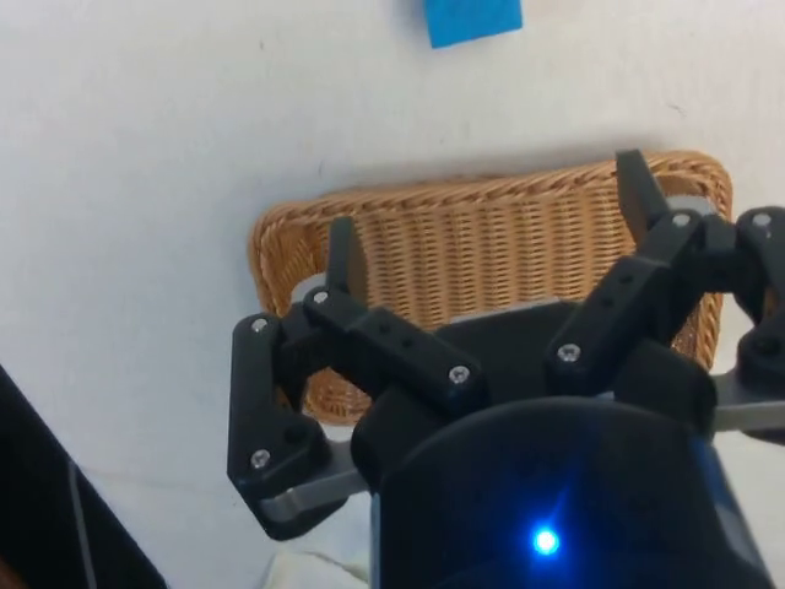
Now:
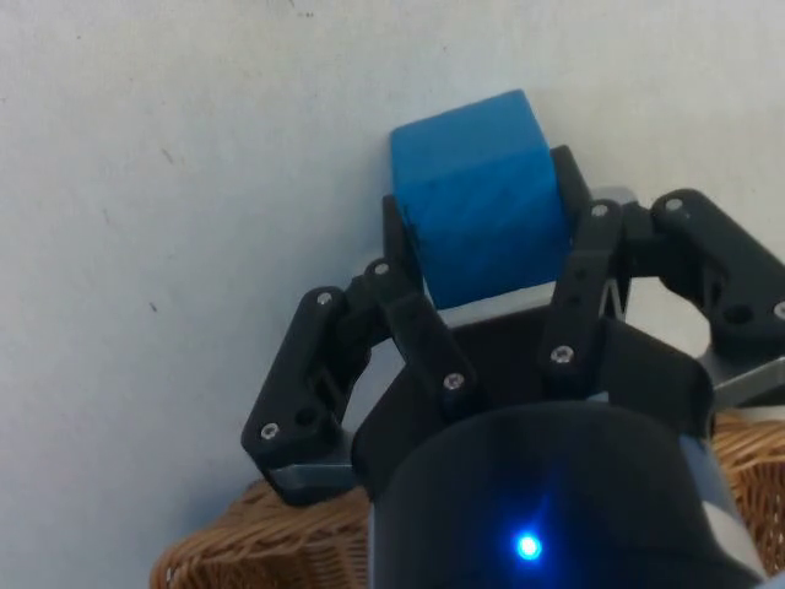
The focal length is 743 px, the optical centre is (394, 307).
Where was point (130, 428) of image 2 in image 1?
[231, 146]
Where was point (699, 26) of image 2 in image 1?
out of view
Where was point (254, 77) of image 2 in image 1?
out of view
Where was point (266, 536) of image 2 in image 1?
[330, 207]
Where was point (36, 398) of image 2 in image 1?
[168, 114]
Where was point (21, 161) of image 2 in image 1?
out of view
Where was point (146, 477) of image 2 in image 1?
[236, 190]
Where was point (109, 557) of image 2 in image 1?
[199, 257]
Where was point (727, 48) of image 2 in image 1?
out of view
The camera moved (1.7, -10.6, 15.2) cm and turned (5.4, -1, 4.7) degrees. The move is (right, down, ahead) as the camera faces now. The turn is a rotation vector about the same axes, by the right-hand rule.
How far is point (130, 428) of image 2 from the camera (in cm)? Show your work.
Same point in image 1: (231, 146)
Lens distortion: small
With the camera's turn undone = (231, 146) rotated by (-5.4, 1, -4.7) degrees = (237, 231)
Shift in y = 231 - 428 = -197 px
Pixels from centre = 231 - 307 = -76 px
Depth = (focal length * move down - pixels from centre * move ahead) / shift = (743 * (-10.6) - (-76) * 15.2) / (-197) = (-7875.8 - (-1155.2)) / (-197) = -6720.6 / (-197) = 34.1 cm
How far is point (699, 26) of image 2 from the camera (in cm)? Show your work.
Same point in image 1: out of view, so can't triangulate
Estimated depth ≈ 25.0 cm
